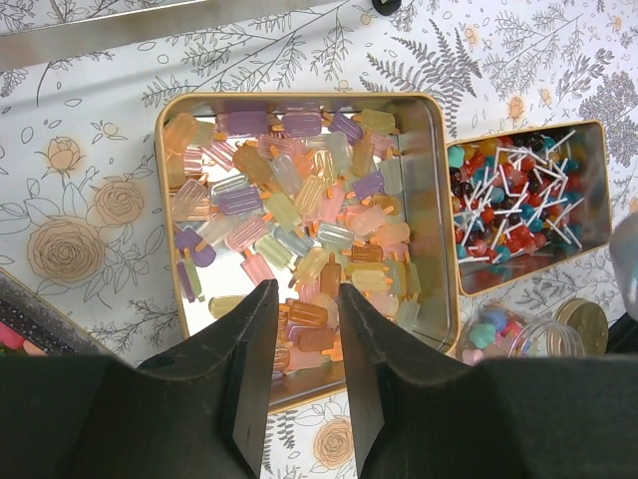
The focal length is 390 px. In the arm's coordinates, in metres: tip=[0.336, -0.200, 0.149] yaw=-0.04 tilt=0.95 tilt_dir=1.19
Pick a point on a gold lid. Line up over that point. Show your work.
Gold lid: at (583, 314)
Spot straight below the gripper: (231, 269)
Offset right in the picture ≈ 0.371 m
Offset up in the picture ≈ -0.058 m
Picture right, in the arm's axes = (cos(yaw), sin(yaw)) = (cos(-0.04), sin(-0.04)) = (0.999, -0.040)
Picture up, in the arm's axes = (-sin(yaw), cos(yaw)) = (0.040, 0.999)
Move = offset right * picture right + offset up * picture up = 0.371 * (0.999, -0.040) + (-0.058) * (0.040, 0.999) = (0.368, -0.073) m
Goal = tip + move = (0.336, -0.200) + (0.368, -0.073) = (0.704, -0.273) m
Distance to move = sqrt(0.368^2 + (-0.073)^2) = 0.375 m
Already lined up (within 0.02 m)? 0.375 >= 0.02, so no
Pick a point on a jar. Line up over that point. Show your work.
Jar: at (499, 333)
Spot straight below the gripper: (231, 269)
Offset right in the picture ≈ 0.236 m
Offset up in the picture ≈ -0.063 m
Picture right, in the arm's axes = (cos(yaw), sin(yaw)) = (cos(-0.04), sin(-0.04)) = (0.999, -0.040)
Picture up, in the arm's axes = (-sin(yaw), cos(yaw)) = (0.040, 0.999)
Move = offset right * picture right + offset up * picture up = 0.236 * (0.999, -0.040) + (-0.063) * (0.040, 0.999) = (0.233, -0.072) m
Goal = tip + move = (0.336, -0.200) + (0.233, -0.072) = (0.569, -0.272) m
Distance to move = sqrt(0.233^2 + (-0.072)^2) = 0.244 m
Already lined up (within 0.02 m)? 0.244 >= 0.02, so no
